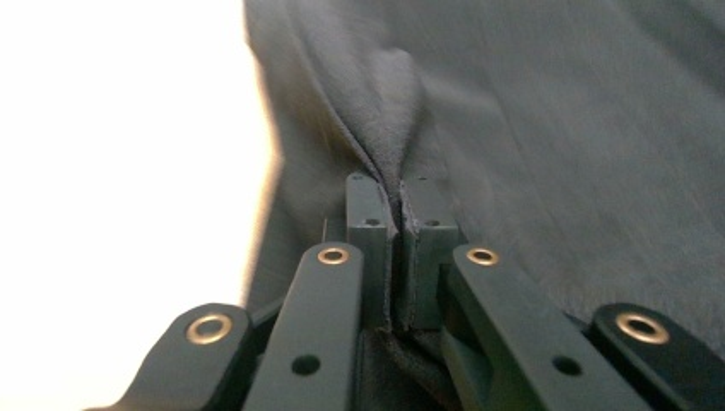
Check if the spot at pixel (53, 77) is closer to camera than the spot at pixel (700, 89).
No
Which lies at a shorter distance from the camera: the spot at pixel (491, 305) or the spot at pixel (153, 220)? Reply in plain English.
The spot at pixel (491, 305) is nearer.
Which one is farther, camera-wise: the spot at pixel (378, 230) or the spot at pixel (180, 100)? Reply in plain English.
The spot at pixel (180, 100) sits farther back.
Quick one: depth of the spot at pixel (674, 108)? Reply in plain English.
Looks like 19.2 cm.
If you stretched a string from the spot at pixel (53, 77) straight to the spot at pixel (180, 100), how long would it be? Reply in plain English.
~9.0 cm
